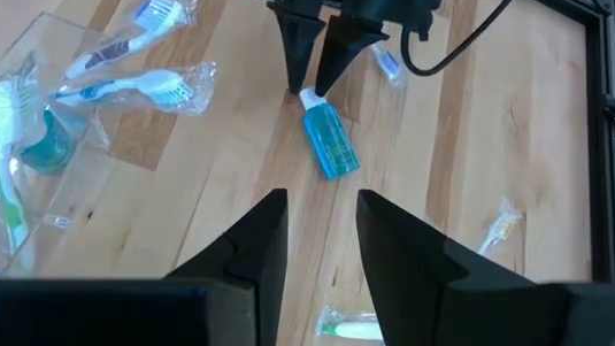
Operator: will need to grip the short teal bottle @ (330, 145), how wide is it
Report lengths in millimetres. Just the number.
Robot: 37
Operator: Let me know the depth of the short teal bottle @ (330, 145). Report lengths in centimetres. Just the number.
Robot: 35.2
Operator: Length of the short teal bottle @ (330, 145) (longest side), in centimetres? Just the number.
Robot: 9.2
